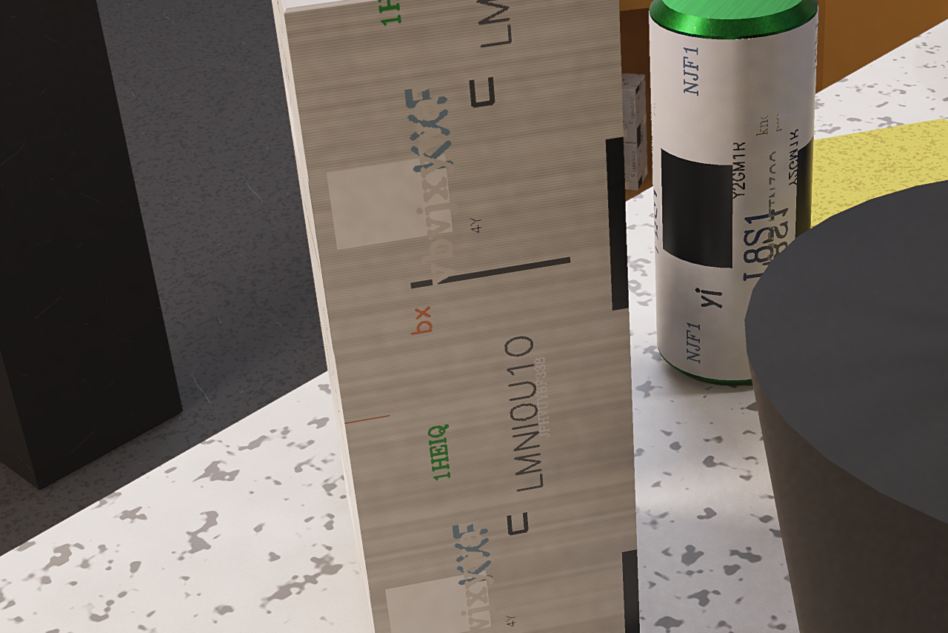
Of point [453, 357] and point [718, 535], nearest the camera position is point [453, 357].
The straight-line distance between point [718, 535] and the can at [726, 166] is 12 cm.
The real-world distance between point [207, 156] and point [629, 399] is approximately 230 cm.
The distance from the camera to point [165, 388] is 193 cm.
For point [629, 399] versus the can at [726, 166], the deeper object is the can at [726, 166].
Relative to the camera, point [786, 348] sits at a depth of 32 cm.
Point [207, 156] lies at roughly 262 cm from the camera.
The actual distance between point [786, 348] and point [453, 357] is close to 9 cm.
